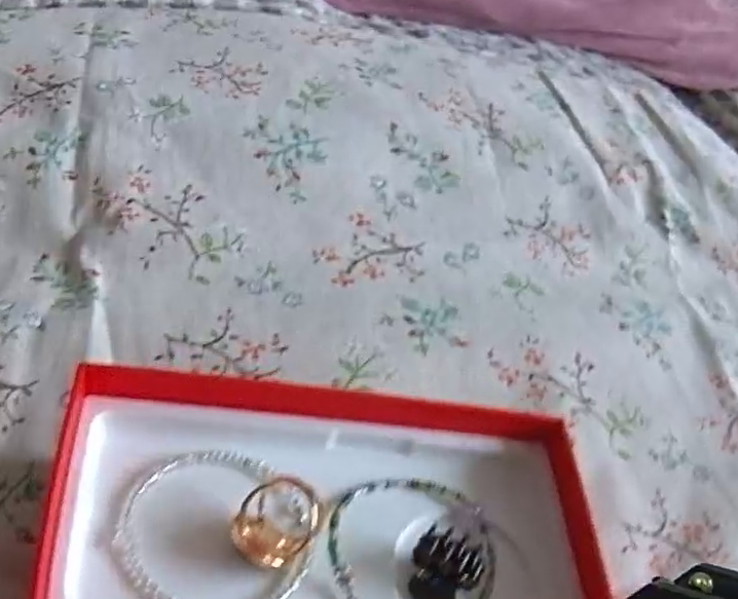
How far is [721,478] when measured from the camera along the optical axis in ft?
1.134

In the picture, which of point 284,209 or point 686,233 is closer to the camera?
point 284,209

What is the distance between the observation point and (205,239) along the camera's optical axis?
0.375 meters

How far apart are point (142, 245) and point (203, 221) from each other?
3.4 cm

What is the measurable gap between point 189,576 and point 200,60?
0.334 metres

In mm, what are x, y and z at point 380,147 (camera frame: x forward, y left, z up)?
(442, -6, 91)

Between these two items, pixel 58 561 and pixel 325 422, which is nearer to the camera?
pixel 58 561

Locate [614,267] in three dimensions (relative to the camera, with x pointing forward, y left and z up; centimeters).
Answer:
(44.7, -14.9, 2.3)

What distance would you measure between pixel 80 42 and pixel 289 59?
135mm

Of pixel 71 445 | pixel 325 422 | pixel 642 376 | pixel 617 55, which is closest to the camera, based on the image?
pixel 71 445

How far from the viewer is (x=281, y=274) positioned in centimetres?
37.9

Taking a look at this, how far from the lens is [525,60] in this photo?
1.943 ft

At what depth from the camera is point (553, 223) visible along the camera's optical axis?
455 mm

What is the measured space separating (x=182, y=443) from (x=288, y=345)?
98 millimetres

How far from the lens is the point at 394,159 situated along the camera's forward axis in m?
0.441

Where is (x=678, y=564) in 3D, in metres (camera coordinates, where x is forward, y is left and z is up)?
(0.301, -0.139, -0.115)

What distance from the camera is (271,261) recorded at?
1.257 ft

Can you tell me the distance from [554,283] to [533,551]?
20.5cm

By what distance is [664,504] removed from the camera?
328 millimetres

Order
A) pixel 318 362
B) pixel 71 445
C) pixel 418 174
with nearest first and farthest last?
pixel 71 445, pixel 318 362, pixel 418 174

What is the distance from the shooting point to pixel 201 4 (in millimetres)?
516

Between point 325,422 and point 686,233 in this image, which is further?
point 686,233

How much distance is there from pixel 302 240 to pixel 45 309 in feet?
0.450
